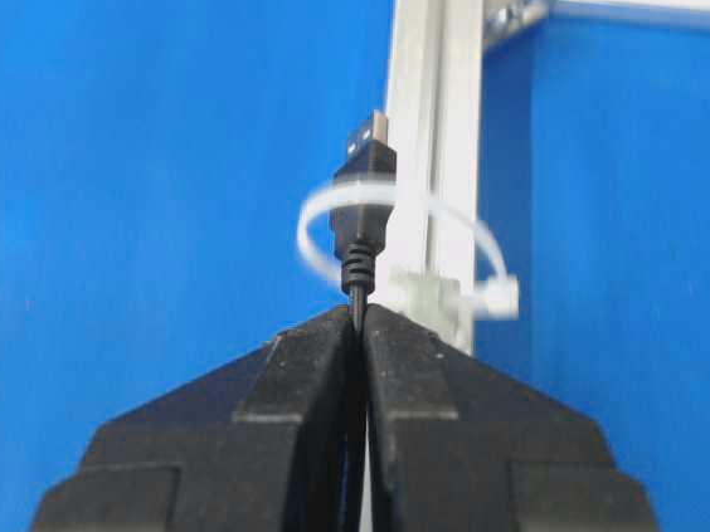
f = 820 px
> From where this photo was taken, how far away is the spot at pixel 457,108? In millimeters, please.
257 millimeters
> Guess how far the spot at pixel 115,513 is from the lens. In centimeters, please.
7.9 centimeters
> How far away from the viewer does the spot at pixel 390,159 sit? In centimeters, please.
15.3 centimeters
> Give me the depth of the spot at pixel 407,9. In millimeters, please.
275 millimeters
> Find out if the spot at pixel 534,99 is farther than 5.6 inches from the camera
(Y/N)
Y
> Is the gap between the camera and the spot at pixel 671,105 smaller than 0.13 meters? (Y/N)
N
